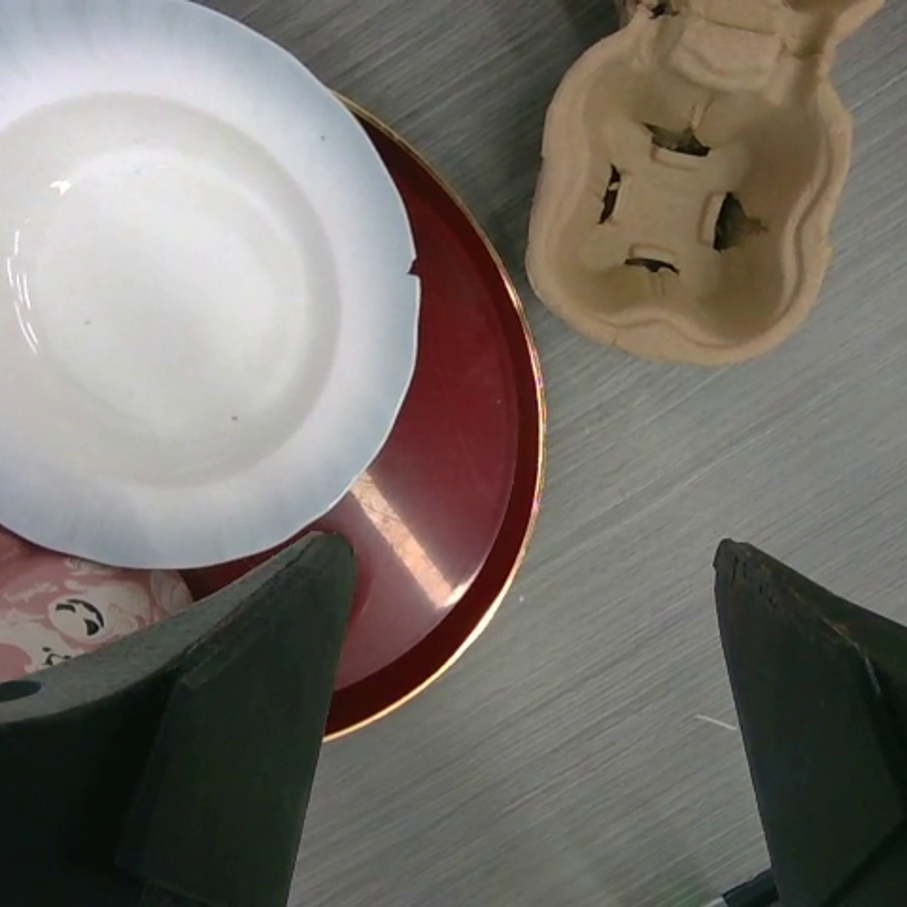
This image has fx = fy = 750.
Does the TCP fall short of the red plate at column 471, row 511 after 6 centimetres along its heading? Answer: Yep
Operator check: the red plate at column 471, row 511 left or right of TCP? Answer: Left
